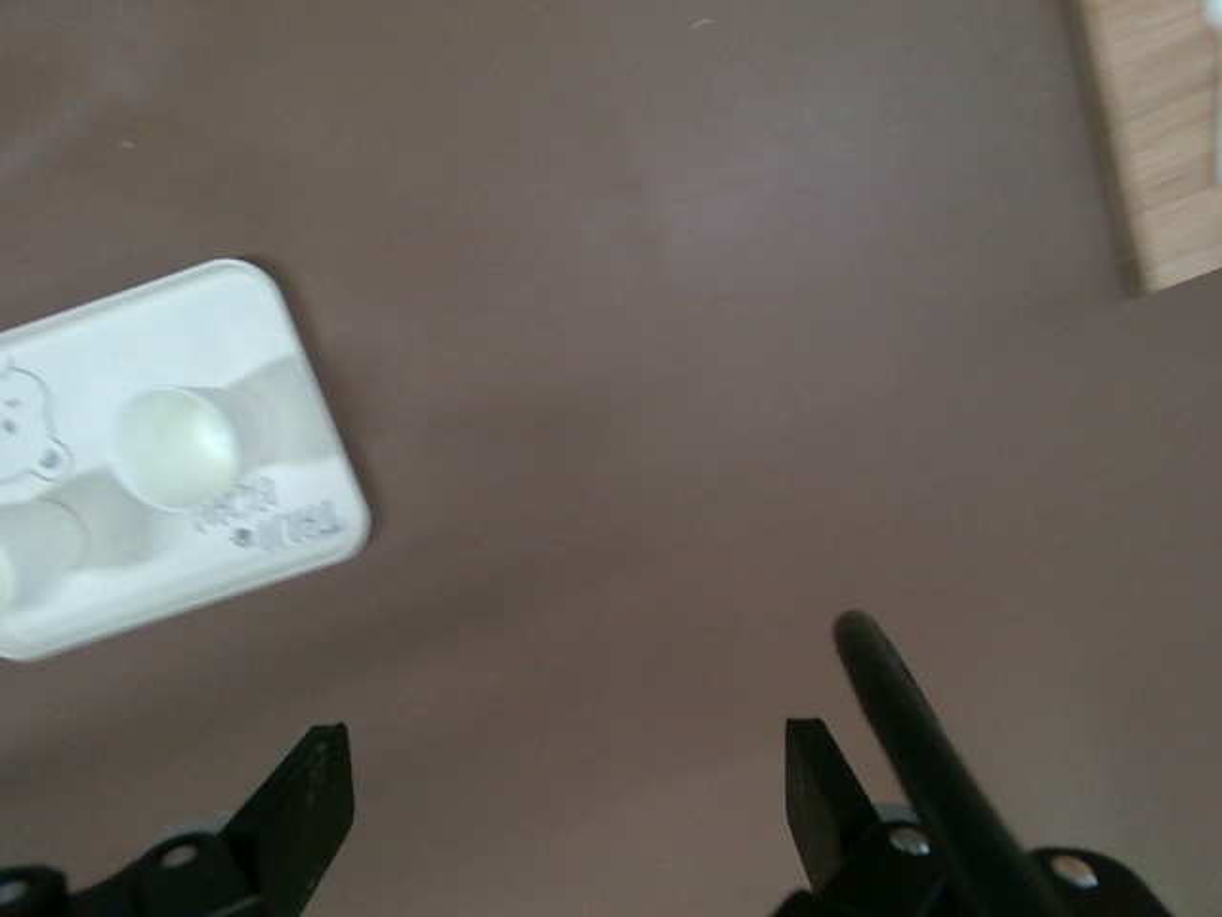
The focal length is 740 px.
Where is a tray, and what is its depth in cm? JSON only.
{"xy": [239, 316], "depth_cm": 50.3}
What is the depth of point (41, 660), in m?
0.557
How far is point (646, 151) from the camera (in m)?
0.488
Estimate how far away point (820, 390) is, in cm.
52.1
